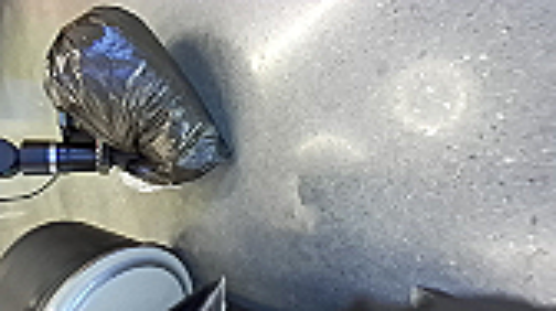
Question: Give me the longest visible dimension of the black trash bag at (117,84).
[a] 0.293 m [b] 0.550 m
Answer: a

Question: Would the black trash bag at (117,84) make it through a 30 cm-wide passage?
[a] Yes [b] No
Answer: a

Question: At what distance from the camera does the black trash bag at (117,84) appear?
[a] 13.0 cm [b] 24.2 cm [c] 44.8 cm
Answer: c

